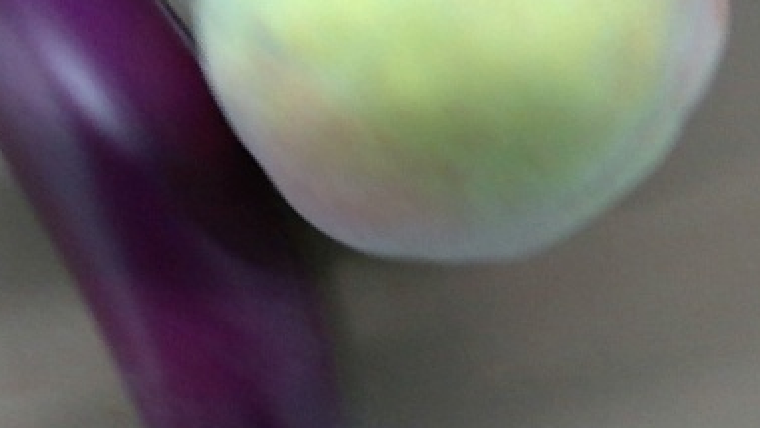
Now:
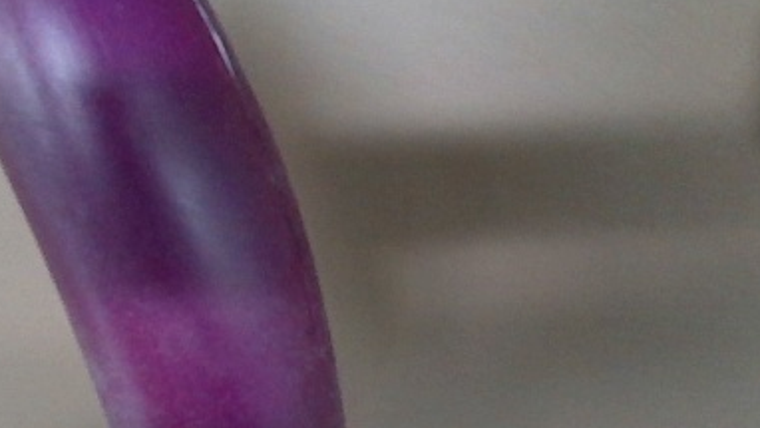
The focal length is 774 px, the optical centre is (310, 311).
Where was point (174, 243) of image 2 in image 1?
moved
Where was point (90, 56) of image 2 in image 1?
moved
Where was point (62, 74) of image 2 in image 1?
moved
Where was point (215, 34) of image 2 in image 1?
moved
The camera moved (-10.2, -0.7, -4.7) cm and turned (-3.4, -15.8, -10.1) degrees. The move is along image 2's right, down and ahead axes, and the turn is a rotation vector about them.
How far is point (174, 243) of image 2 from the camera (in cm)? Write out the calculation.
In image 1: it moved, so can't triangulate
Depth by eye ≈ 9.2 cm
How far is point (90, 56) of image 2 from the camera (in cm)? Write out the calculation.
In image 1: it moved, so can't triangulate
Depth by eye ≈ 8.4 cm
